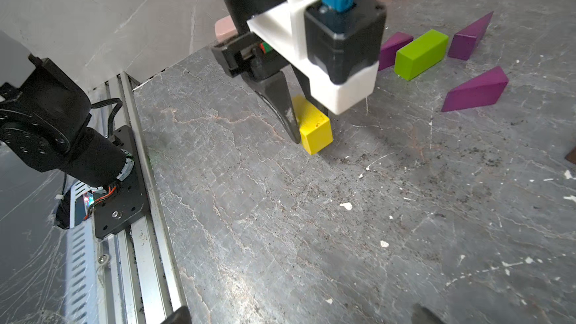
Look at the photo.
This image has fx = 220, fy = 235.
Comparing the green brick at (x=422, y=53) and the yellow brick at (x=314, y=122), the more distant object is the green brick.
The width across the green brick at (x=422, y=53) works out to 4 centimeters.
From the image, the width of the yellow brick at (x=314, y=122) is estimated at 3 centimeters.
